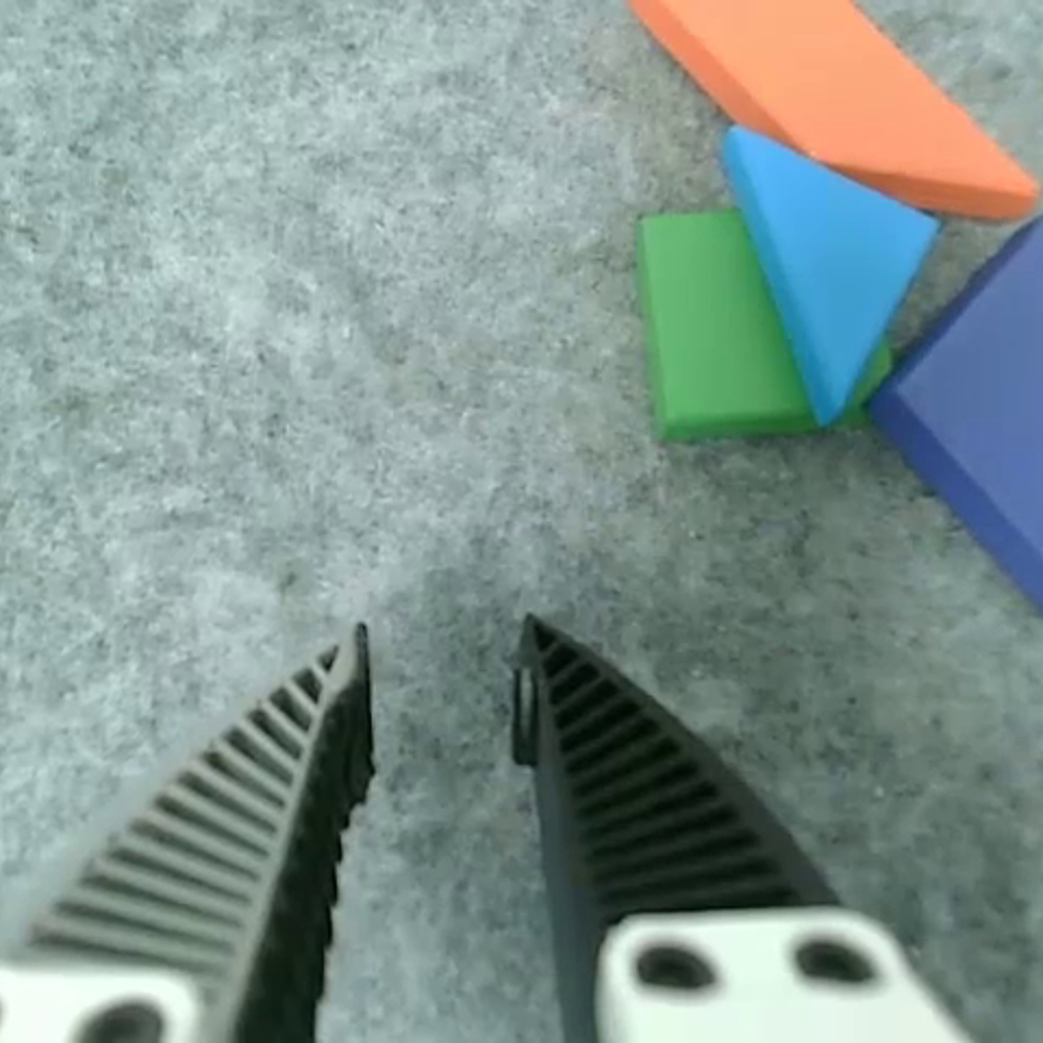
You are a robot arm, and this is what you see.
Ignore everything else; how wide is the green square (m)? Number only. 0.019
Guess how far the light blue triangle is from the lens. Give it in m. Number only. 0.137
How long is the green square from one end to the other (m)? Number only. 0.034
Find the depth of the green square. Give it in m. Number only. 0.143
